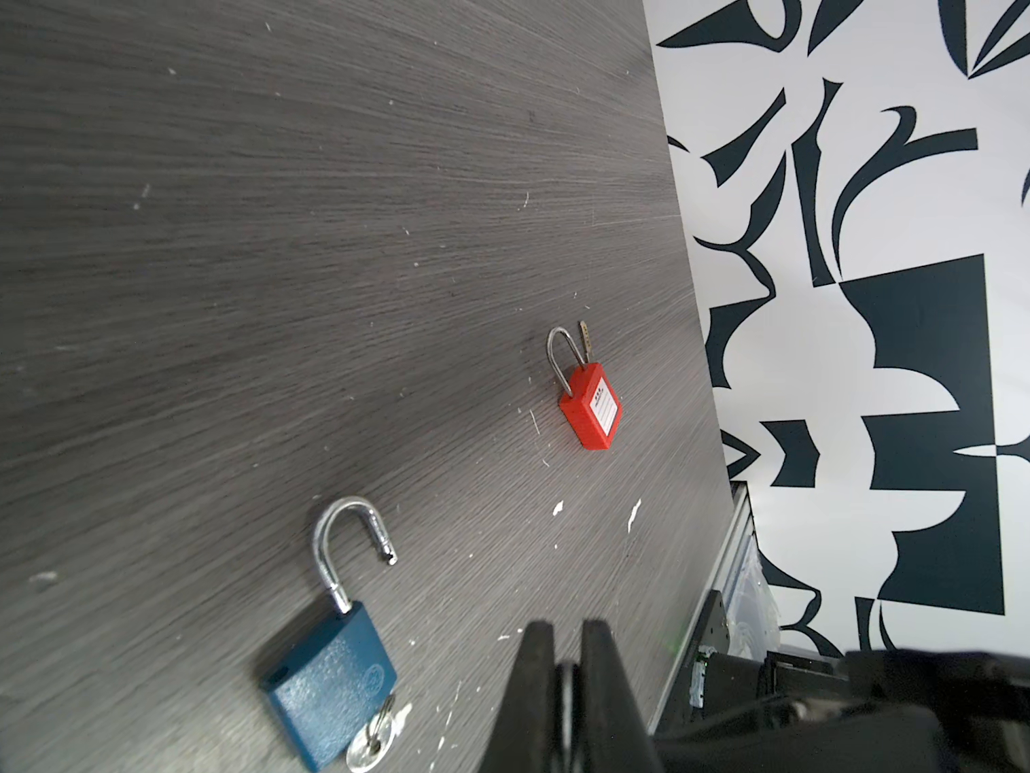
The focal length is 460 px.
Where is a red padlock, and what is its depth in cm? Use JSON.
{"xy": [589, 403], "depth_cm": 30.7}
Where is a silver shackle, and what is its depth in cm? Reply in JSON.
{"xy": [349, 502], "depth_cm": 17.7}
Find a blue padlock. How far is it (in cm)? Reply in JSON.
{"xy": [331, 684], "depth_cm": 15.8}
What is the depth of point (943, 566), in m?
0.595
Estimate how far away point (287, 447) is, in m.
0.166
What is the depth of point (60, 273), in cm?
12.3
